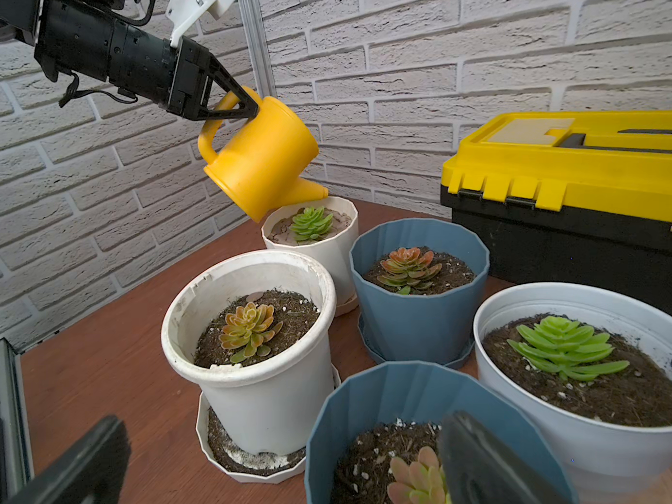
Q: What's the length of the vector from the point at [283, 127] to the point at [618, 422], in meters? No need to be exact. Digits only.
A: 0.36
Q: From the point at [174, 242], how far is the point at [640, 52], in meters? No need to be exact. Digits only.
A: 0.85
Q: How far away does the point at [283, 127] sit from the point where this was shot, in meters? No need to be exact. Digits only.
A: 0.37
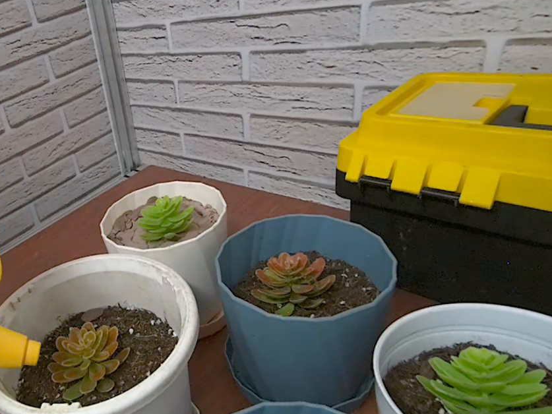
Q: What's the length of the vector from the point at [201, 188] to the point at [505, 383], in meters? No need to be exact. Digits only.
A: 0.33
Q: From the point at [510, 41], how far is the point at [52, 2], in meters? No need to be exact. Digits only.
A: 0.68
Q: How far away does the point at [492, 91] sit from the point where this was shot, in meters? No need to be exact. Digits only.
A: 0.53
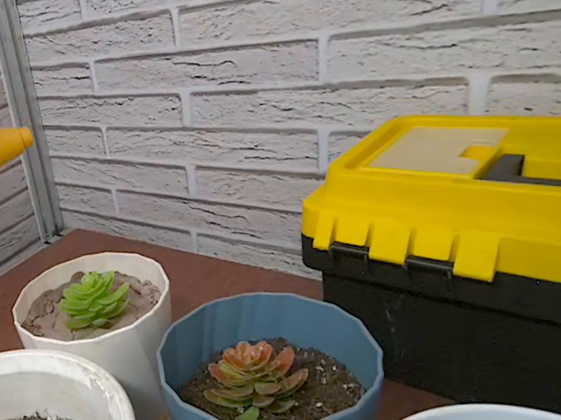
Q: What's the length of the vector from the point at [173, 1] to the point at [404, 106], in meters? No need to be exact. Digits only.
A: 0.29
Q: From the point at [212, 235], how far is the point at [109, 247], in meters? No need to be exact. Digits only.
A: 0.17
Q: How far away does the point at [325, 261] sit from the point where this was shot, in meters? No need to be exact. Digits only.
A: 0.51
